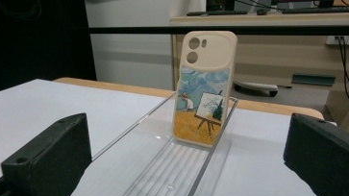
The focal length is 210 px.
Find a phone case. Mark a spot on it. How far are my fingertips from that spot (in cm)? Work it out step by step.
Where the fingertips would meet: pixel (184, 119), depth ≈ 11.2 cm
Phone case: pixel (205, 88), depth ≈ 30.4 cm
Forward = object depth − fingertip depth = 30.4 − 11.2 = 19.2 cm
Right of the fingertips ≈ 4.6 cm
Down from the fingertips ≈ -3.3 cm
Distance = √(forward² + right² + down²) = √(19.2² + 4.6² + (-3.3)²) = 20.0 cm
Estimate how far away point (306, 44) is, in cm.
119.0
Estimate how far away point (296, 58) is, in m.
1.243
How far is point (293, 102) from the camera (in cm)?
183.3
